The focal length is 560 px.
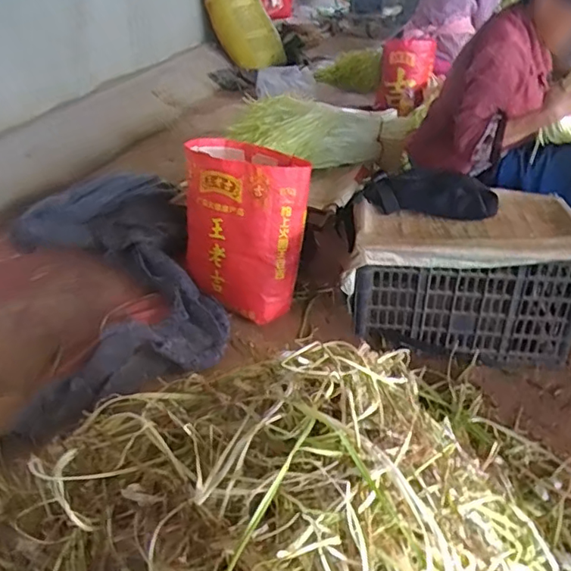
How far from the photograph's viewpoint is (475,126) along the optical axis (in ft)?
4.568

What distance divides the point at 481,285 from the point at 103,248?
1087mm

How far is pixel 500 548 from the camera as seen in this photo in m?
0.673

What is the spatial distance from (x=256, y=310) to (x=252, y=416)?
737mm

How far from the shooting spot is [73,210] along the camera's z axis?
1.656m

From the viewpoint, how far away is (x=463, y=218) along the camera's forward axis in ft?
4.308

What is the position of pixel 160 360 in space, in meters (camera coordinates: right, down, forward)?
(-0.275, 0.165, 1.220)

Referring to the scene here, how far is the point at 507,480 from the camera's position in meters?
0.956

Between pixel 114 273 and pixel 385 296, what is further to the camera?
pixel 114 273

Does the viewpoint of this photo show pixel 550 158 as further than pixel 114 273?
No

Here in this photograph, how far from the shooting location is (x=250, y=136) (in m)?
1.703

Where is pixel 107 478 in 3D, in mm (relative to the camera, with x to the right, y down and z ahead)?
(-220, 237, 684)

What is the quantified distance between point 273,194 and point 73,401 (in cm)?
61.1

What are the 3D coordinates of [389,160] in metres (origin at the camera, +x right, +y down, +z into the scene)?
(0.346, -0.417, 1.847)

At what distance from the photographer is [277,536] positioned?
580 millimetres

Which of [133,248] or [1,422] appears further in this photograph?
[133,248]

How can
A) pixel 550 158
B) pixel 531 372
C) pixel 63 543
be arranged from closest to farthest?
1. pixel 63 543
2. pixel 531 372
3. pixel 550 158

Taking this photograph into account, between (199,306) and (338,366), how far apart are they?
0.750 m

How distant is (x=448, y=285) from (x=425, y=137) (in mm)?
581

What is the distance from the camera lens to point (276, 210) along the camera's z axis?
1.252 metres

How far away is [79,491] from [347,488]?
1.382ft

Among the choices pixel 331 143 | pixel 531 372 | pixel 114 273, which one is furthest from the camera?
pixel 331 143

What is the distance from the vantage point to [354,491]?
554 mm
